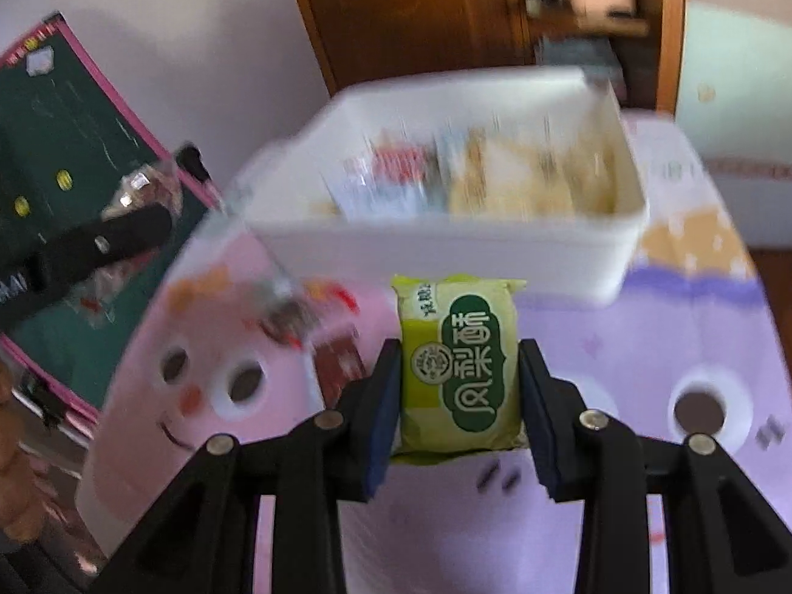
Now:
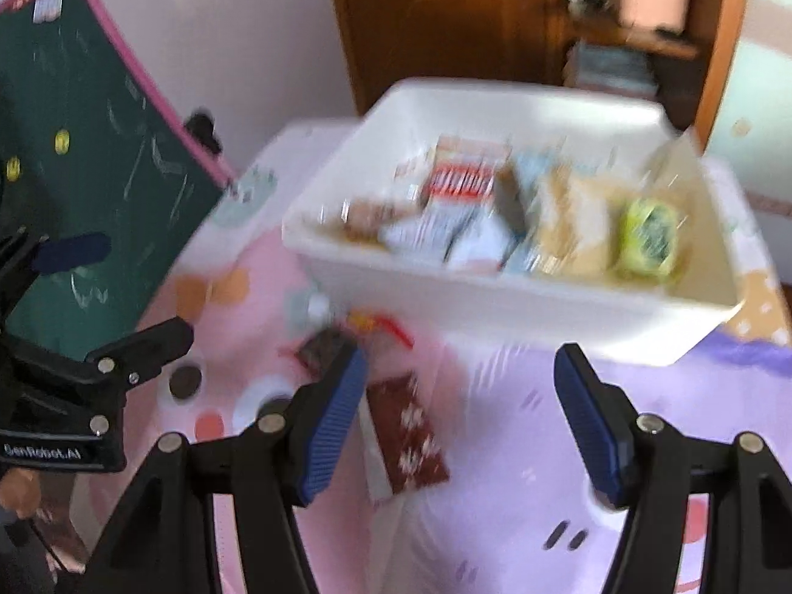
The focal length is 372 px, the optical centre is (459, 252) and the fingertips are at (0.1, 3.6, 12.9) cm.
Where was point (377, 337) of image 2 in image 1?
[327, 303]
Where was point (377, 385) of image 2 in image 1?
[325, 345]
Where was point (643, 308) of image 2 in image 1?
[558, 237]
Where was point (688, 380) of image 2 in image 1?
[630, 317]
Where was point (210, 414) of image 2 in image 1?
[191, 388]
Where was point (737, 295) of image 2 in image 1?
[644, 203]
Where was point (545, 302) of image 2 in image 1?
[467, 244]
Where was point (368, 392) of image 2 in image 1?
[316, 351]
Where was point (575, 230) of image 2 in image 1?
[490, 182]
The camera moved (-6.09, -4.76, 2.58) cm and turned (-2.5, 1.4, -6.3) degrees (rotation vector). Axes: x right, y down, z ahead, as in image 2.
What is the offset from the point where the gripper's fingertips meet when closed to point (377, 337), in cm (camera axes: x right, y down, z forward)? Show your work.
Match in image 1: (327, 303)
Lens distortion: small
Without the rotation = (327, 303) rotated by (2.5, -1.4, 6.3) degrees = (313, 272)
Shift in y = 272 − 337 = -65 px
Pixels from centre = 272 − 252 = 20 px
Depth = (focal length × move down − pixels from centre × move ahead) ÷ shift = (372 × (-4.76) − 20 × 2.58) ÷ (-65) = (-1770.72 − 51.6) ÷ (-65) = -1822.32 ÷ (-65) = 28.0 cm
Right of the camera ≈ -6.4 cm
Down from the camera ≈ 6.6 cm
Offset = (right, down, depth) − fingertips = (-6.4, 6.6, 28.0) − (0.1, 3.6, 12.9) = (-6.5, 3.0, 15.1) cm
Is that point where the fingertips would close? no
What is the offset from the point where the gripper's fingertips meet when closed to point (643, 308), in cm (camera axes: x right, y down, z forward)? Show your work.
Match in image 1: (558, 237)
Lens distortion: too large to triangulate
Estimated depth ≈ 18.7 cm
Right of the camera ≈ 10.2 cm
Down from the camera ≈ 3.1 cm
Offset = (right, down, depth) − fingertips = (10.2, 3.1, 18.7) − (0.1, 3.6, 12.9) = (10.1, -0.5, 5.8) cm
Is that point where the fingertips would close? no
